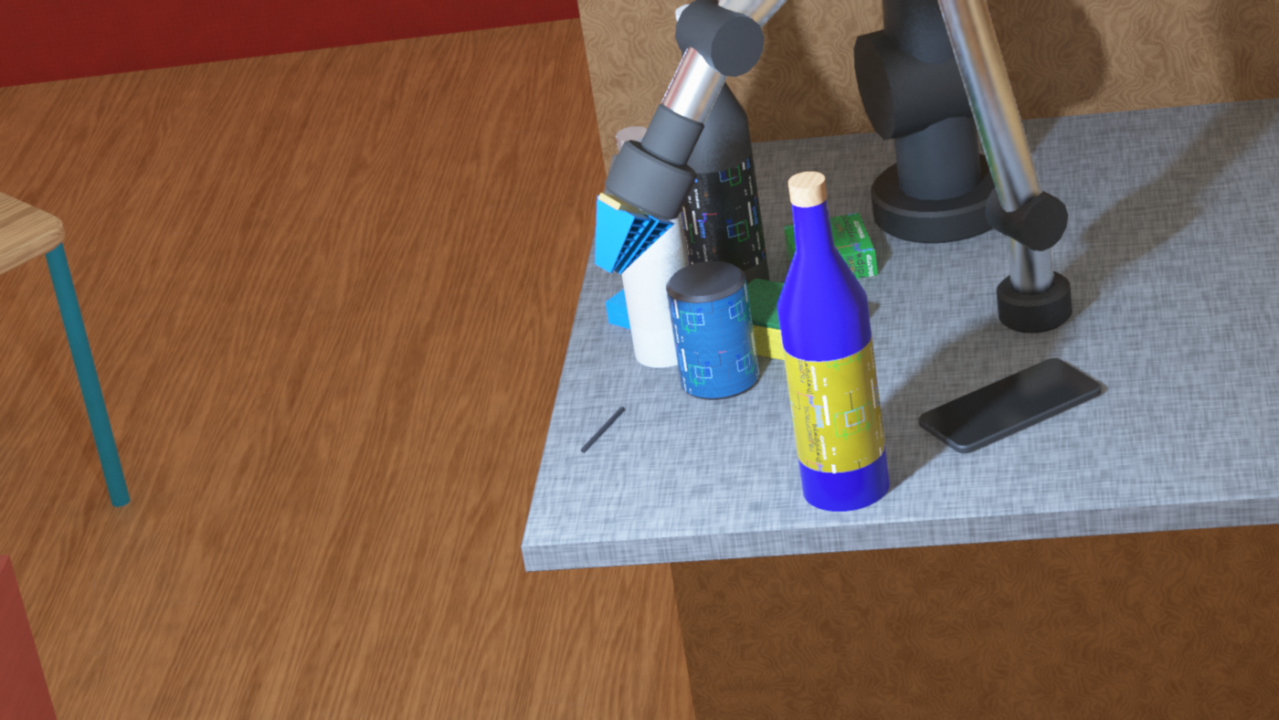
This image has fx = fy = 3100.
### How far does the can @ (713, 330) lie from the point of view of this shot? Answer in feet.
9.2ft.

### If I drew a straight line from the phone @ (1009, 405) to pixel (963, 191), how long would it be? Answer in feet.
1.2ft.

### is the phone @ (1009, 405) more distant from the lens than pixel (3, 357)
No.

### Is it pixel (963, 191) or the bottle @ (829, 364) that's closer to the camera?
The bottle @ (829, 364).

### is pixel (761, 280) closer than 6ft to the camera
No.

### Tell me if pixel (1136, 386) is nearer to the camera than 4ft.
No.

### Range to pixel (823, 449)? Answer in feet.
8.6ft.

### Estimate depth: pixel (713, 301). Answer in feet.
9.2ft.

